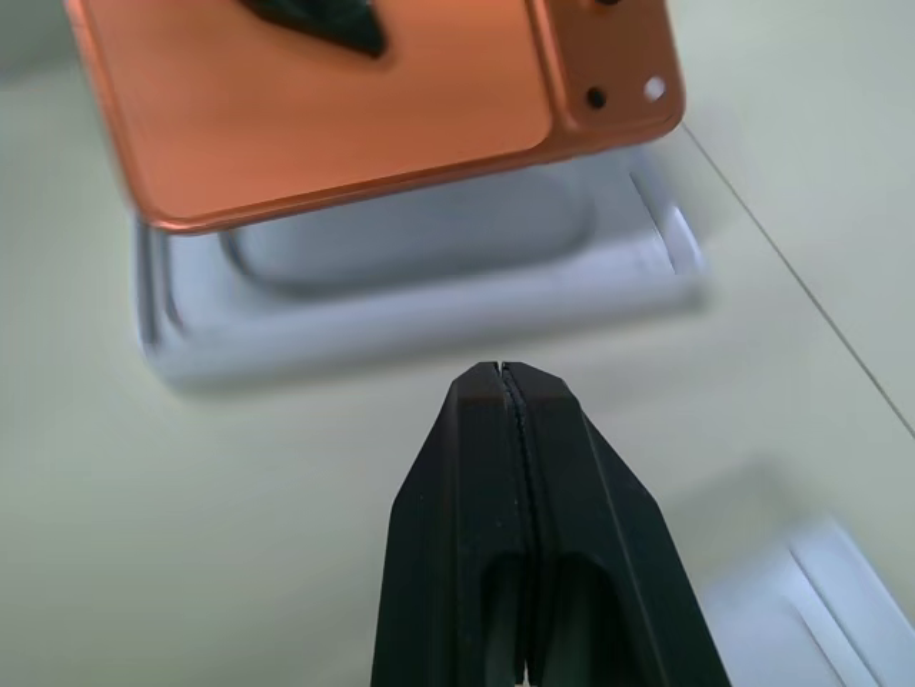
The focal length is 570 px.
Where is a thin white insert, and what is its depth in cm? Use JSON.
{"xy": [428, 288], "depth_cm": 20.2}
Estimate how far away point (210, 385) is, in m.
0.178
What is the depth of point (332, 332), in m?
0.190
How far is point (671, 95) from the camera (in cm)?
15.9
